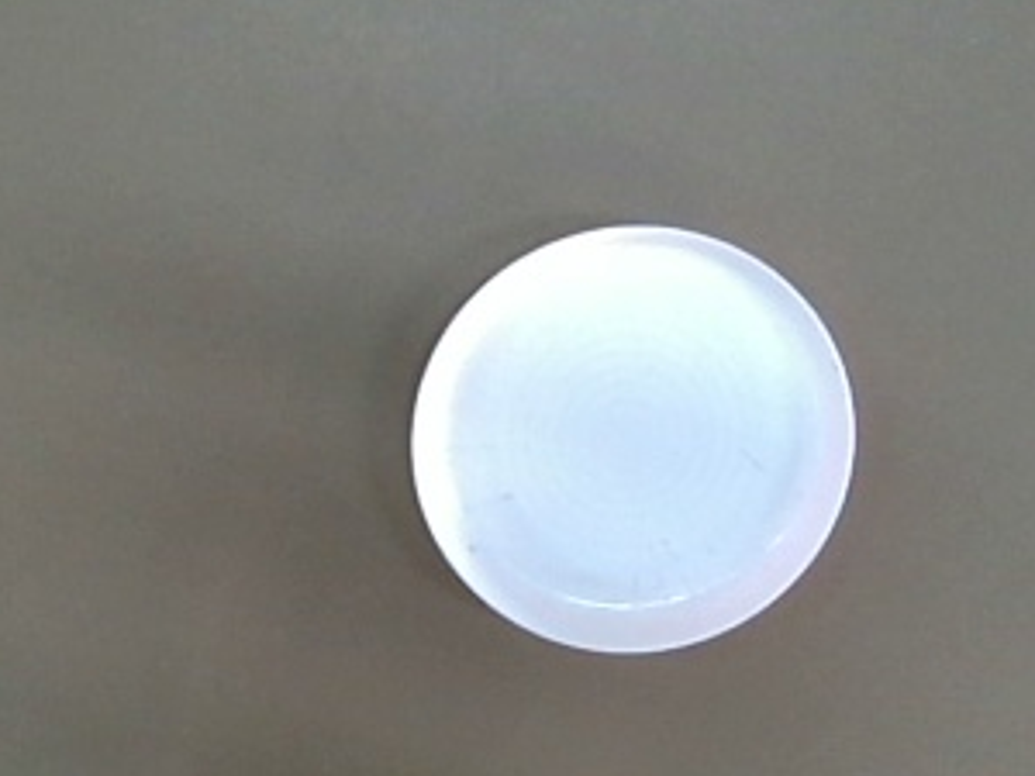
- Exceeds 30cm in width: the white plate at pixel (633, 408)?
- No.
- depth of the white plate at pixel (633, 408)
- 574mm or so.
